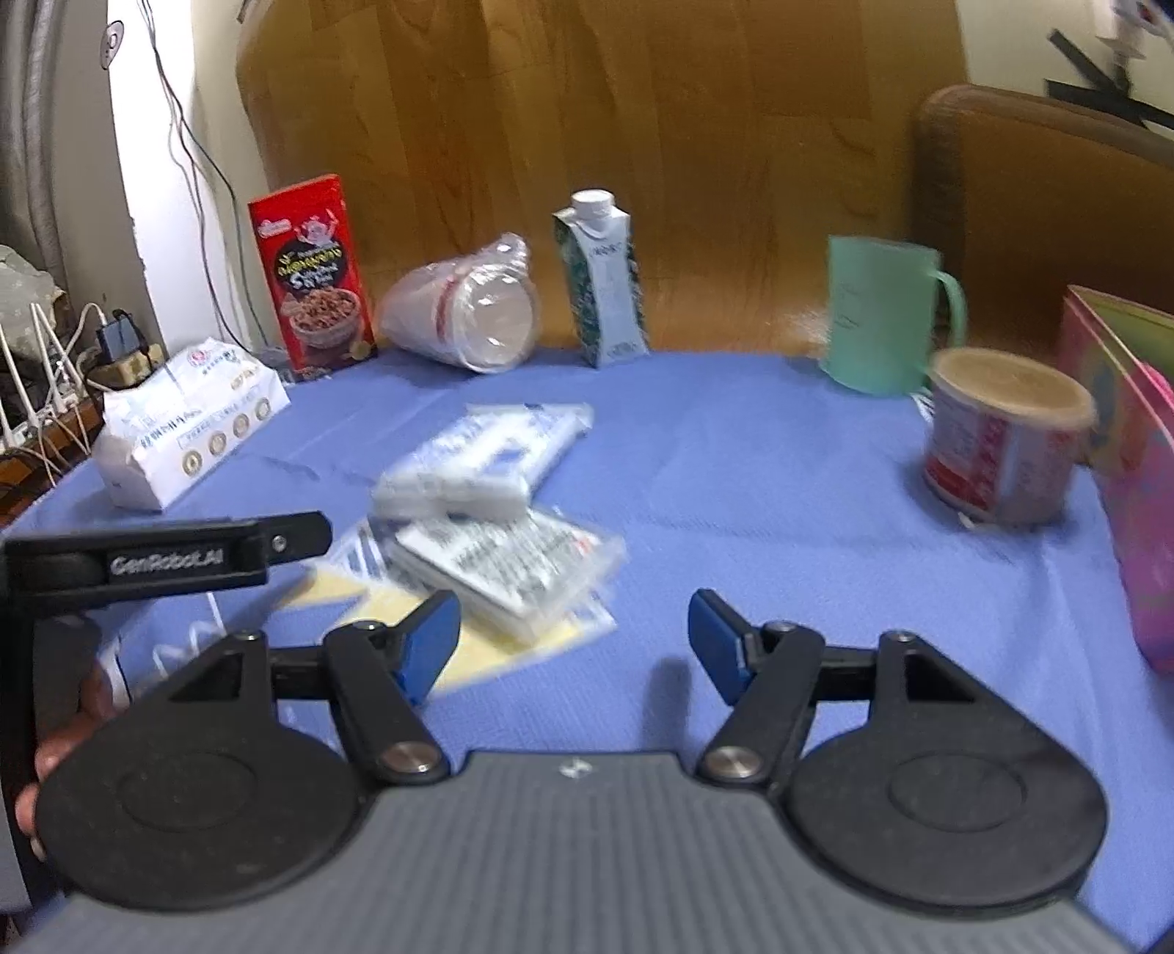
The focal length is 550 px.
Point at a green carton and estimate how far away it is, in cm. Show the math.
Location: (602, 279)
Endpoints: (566, 284), (637, 268)
Size in the image = √((637 − 566)² + (284 − 268)²) = 73 px
Real size ≈ 5.3 cm
Depth = focal length × real size / size in the image = 550 × 5.3 / 73 = 39.9 cm
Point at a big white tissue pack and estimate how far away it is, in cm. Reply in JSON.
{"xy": [191, 425], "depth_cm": 30.4}
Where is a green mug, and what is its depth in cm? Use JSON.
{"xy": [880, 315], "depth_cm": 29.0}
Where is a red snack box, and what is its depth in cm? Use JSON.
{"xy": [312, 271], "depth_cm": 42.7}
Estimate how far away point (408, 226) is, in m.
0.51
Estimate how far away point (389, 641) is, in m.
0.09
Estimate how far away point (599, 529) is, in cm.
20.2
